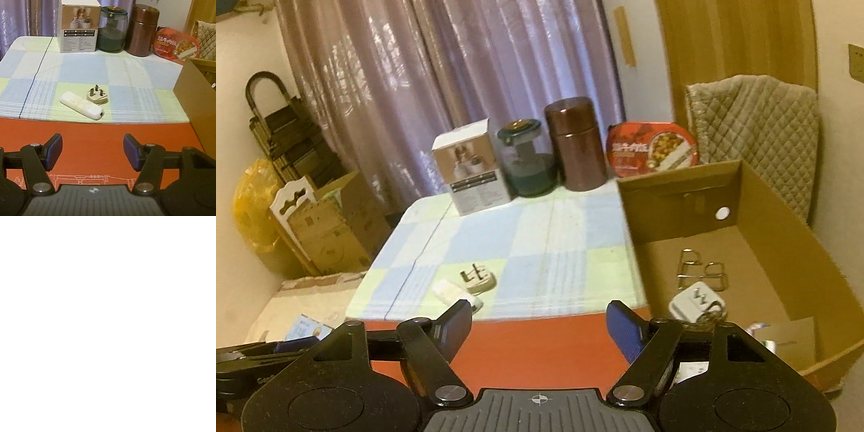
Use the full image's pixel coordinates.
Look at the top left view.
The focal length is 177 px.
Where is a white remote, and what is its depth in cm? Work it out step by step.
Pixel: (82, 108)
Opposite edges: (61, 95), (102, 116)
Size in pixels = √((102 − 61)² + (116 − 95)²) = 46 px
True size ≈ 11.6 cm
Distance from the camera = focal length × true size / size in pixels = 177 × 11.6 / 46 = 44.6 cm
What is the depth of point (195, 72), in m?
0.41
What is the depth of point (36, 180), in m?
0.07
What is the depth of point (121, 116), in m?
0.44
